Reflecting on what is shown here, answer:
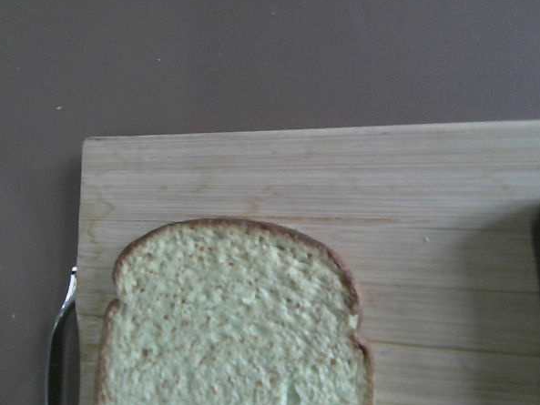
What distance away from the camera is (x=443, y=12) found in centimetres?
18.7

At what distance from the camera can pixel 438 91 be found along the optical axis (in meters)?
0.18

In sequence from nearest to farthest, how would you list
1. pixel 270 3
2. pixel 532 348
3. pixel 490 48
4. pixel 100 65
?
1. pixel 532 348
2. pixel 490 48
3. pixel 270 3
4. pixel 100 65

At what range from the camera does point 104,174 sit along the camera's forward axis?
0.671 feet

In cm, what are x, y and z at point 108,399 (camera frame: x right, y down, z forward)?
(-6.8, 8.3, 17.6)

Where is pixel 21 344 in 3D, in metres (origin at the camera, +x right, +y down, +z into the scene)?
(-0.136, 0.078, 0.228)

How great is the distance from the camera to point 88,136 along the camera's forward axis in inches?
8.91

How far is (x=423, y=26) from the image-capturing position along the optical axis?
18.8 centimetres

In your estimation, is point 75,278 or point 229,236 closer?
point 229,236

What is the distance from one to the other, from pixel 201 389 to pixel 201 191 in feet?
0.27

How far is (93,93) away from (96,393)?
0.15 metres

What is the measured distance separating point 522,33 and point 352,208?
0.10 metres

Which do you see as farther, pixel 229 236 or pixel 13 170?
pixel 13 170

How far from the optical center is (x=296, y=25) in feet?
0.66

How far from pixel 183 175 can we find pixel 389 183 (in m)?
0.09

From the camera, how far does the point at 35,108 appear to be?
236 mm

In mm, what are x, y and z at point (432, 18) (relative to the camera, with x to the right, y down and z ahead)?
(72, -82, 187)

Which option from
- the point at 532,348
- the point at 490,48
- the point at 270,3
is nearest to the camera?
the point at 532,348

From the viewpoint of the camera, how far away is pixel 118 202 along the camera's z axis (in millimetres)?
202

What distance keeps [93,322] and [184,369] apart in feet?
0.19

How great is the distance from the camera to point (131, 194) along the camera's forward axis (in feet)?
0.66

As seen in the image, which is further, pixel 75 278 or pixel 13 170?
pixel 13 170

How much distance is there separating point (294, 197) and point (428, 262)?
0.196 ft
